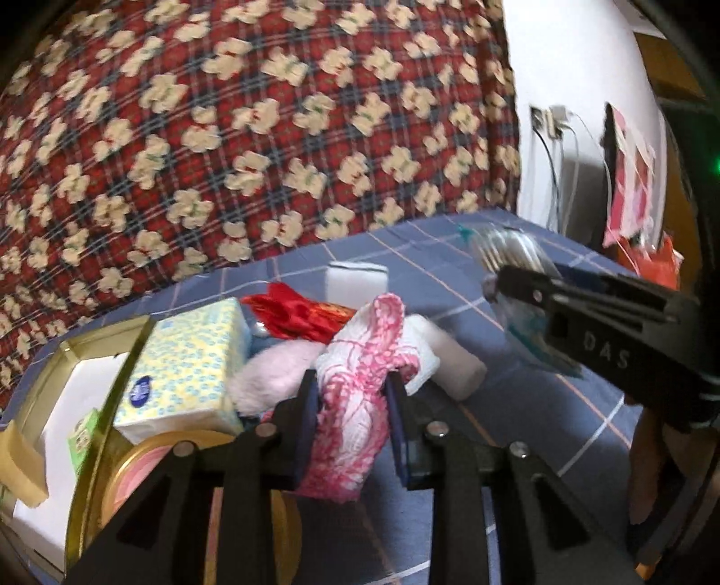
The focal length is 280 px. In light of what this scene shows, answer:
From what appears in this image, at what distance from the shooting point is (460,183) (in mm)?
528

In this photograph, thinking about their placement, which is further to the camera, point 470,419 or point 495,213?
point 495,213

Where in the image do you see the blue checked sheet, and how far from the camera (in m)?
(531, 432), 0.142 m

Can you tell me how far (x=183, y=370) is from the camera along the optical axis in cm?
15.6

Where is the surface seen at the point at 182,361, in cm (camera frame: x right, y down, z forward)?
(-11.8, 3.7, 16.3)

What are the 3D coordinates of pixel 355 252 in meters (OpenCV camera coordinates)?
(0.005, -0.089, 0.435)

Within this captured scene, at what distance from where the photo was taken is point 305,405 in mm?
90

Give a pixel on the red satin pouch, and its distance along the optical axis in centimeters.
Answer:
(293, 315), 15.0 centimeters

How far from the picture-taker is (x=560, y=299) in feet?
0.272

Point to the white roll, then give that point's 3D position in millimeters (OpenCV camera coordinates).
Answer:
(450, 365), at (67, 39, 177)

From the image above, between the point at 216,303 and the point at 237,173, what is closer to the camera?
the point at 216,303

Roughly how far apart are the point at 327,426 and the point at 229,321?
144 millimetres

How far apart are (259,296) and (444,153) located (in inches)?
20.26

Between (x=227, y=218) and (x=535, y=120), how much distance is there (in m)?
0.825

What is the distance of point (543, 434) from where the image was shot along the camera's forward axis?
13.7cm

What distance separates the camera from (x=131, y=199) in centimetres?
30.4

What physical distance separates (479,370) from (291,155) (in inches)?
16.14

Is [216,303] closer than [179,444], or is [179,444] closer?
[179,444]

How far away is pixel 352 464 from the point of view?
92mm

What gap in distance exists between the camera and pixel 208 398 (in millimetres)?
137
